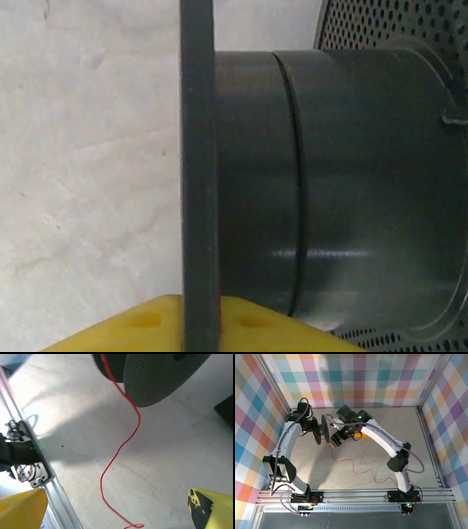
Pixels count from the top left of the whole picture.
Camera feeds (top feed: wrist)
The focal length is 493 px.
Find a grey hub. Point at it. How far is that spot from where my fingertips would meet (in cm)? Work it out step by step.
Where the fingertips would meet: at (199, 324), depth ≈ 9.3 cm
Grey hub: at (353, 187), depth ≈ 10.5 cm
Ahead = object depth - fingertip depth = 10.5 - 9.3 = 1.2 cm
Right of the fingertips ≈ 3.3 cm
Down from the fingertips ≈ -2.5 cm
Total distance = √(ahead² + right² + down²) = √(1.2² + 3.3² + (-2.5)²) = 4.3 cm
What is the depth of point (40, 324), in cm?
28.5
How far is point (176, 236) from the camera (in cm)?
29.4
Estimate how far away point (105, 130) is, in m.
0.290
